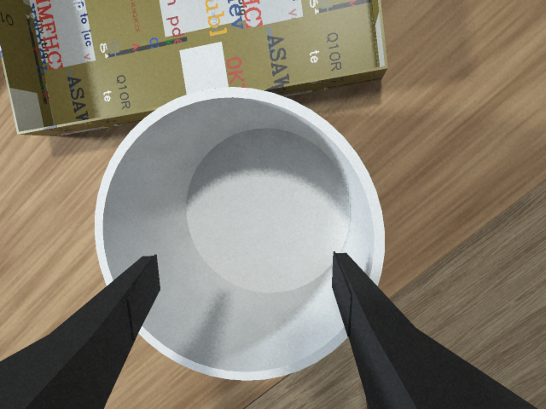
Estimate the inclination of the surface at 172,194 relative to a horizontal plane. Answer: approximately 79 deg
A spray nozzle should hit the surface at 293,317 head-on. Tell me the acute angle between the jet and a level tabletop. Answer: approximately 7 deg
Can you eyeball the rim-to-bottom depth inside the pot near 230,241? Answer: approximately 91 mm
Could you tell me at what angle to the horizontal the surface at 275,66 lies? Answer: approximately 0 deg
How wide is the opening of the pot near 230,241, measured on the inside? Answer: approximately 141 mm
